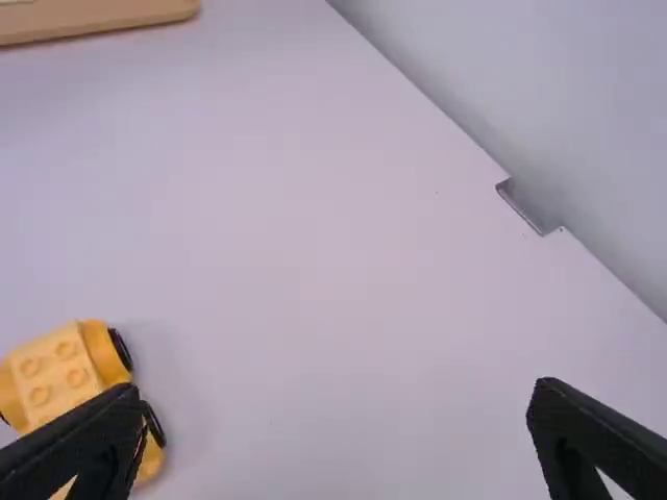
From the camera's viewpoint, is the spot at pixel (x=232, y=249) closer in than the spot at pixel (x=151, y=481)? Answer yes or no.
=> no
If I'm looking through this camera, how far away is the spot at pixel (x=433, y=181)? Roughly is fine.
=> 38 cm
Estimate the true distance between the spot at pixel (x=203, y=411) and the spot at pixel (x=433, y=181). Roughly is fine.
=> 27 cm
